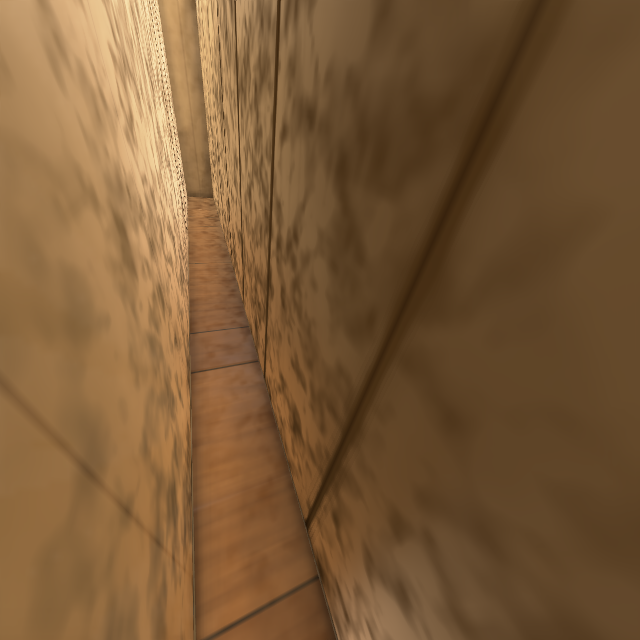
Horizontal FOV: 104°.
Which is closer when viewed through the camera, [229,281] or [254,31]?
[254,31]

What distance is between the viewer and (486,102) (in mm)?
81

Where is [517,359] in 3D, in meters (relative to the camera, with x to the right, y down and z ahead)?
(0.065, 0.013, 0.081)

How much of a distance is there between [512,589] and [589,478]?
0.061 meters

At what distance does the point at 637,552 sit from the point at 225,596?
1.361 feet

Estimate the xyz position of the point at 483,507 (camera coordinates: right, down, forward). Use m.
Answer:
(0.065, 0.075, 0.099)

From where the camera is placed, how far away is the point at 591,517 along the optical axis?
0.069 meters

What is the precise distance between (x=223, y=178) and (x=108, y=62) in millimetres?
715

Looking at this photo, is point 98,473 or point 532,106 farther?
point 98,473

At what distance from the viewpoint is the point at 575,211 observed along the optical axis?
0.065 metres

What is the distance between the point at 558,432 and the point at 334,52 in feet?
0.747

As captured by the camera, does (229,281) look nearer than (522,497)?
No

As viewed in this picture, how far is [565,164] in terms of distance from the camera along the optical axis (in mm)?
66

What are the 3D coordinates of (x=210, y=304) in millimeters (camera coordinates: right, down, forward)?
(-325, -46, 738)

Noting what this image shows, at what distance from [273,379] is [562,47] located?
465 millimetres

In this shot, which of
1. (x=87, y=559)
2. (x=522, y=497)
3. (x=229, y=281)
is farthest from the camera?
(x=229, y=281)

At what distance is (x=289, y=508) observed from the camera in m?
0.380

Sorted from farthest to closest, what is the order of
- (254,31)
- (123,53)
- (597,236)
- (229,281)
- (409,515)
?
(229,281) → (254,31) → (123,53) → (409,515) → (597,236)

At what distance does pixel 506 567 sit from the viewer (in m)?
0.093

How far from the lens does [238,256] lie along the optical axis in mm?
739

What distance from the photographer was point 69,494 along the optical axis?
0.326 ft

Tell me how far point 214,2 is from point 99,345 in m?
0.904

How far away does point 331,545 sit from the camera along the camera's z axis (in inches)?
10.72
